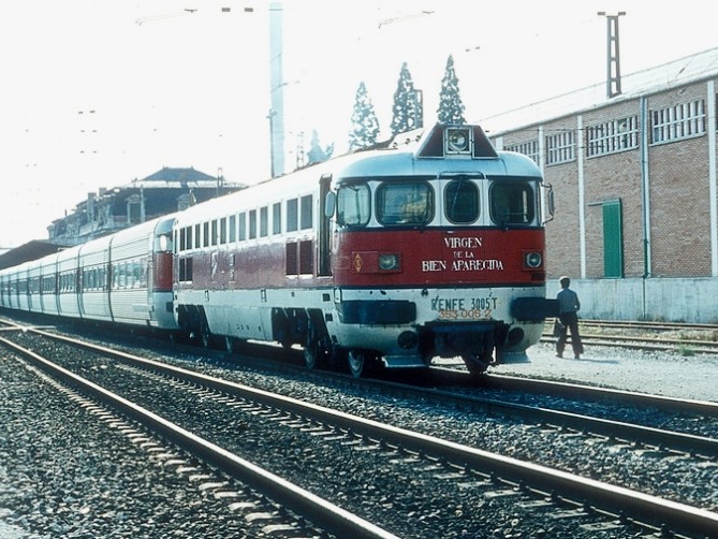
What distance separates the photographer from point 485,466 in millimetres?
8082

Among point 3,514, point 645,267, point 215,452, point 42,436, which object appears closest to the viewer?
point 3,514

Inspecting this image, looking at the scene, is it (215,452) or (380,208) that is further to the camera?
(380,208)

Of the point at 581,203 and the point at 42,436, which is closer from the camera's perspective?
the point at 42,436

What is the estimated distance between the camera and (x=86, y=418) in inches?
492

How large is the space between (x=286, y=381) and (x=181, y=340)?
40.5 feet

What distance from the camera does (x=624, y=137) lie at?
129 feet

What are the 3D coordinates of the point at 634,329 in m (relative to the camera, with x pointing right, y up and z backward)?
(7.51, -1.62, -30.97)

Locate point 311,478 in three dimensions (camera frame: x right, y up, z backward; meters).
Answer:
(-0.35, -1.53, -8.29)

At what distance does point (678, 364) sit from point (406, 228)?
6.43 m

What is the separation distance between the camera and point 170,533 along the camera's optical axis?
6620 millimetres

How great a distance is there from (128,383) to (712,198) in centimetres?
2381

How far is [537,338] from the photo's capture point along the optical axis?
1468 cm

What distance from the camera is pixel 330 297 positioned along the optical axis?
48.2ft

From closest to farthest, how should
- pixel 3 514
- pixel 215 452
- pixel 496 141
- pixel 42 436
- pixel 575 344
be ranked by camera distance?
pixel 3 514 → pixel 215 452 → pixel 42 436 → pixel 575 344 → pixel 496 141

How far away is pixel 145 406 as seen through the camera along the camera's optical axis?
13.1 metres

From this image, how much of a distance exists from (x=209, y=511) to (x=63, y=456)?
3.12m

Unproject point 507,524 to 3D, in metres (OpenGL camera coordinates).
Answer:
(0.85, -1.47, -6.55)

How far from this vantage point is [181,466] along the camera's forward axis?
890 centimetres

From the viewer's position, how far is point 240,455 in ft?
30.5

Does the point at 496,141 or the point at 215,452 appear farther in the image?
the point at 496,141

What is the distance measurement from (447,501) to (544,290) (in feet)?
25.3

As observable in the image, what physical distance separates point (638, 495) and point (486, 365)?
8389 mm
